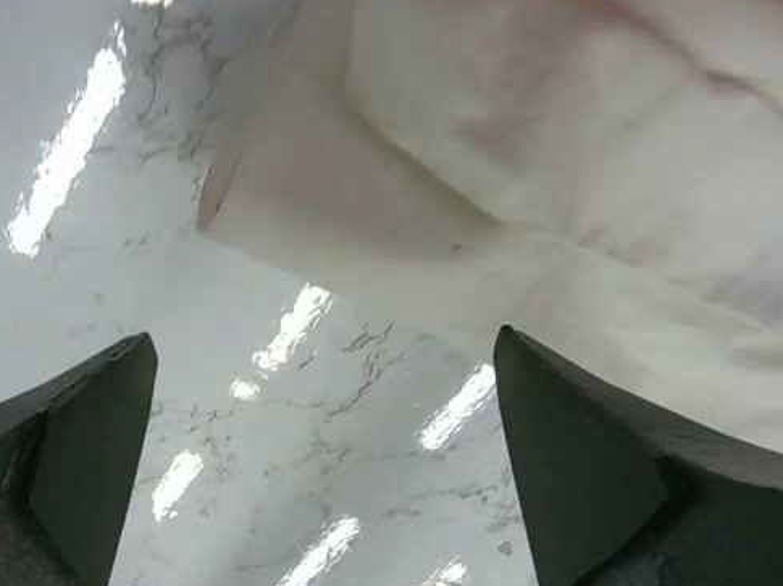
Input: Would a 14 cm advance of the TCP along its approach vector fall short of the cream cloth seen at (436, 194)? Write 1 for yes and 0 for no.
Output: 0
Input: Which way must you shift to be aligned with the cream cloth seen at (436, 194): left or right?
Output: right
